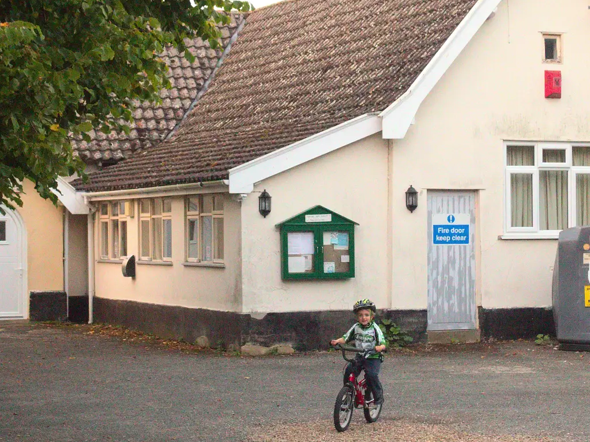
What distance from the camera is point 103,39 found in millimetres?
10341

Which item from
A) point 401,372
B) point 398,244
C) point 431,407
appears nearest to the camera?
point 431,407

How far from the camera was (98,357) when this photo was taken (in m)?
19.0

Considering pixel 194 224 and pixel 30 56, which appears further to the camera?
pixel 194 224

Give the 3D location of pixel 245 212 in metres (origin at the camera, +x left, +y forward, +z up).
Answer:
(0.75, 18.82, 0.13)

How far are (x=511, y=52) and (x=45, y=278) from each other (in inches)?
433

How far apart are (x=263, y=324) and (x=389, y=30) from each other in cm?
638

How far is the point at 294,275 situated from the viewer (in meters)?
19.0

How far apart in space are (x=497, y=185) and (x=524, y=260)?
1.36 m

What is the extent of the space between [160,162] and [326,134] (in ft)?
17.6

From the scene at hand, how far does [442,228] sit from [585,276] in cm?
259

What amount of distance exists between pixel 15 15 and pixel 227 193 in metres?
9.49

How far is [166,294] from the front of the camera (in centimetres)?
2210

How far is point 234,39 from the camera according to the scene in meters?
29.2

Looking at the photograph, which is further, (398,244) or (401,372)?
(398,244)

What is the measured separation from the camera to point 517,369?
16.9 metres

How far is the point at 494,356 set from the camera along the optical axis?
18.5 meters

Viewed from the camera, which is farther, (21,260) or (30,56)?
(21,260)

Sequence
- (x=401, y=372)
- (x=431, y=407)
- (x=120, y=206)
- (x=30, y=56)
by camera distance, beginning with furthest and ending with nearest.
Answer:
(x=120, y=206)
(x=401, y=372)
(x=431, y=407)
(x=30, y=56)

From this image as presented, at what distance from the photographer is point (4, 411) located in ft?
44.1

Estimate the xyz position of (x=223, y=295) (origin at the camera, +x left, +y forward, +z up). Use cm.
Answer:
(112, 1958, -118)

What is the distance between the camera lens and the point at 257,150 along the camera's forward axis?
64.4ft

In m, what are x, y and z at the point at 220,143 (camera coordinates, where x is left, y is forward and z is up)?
(1.33, 22.25, 1.38)
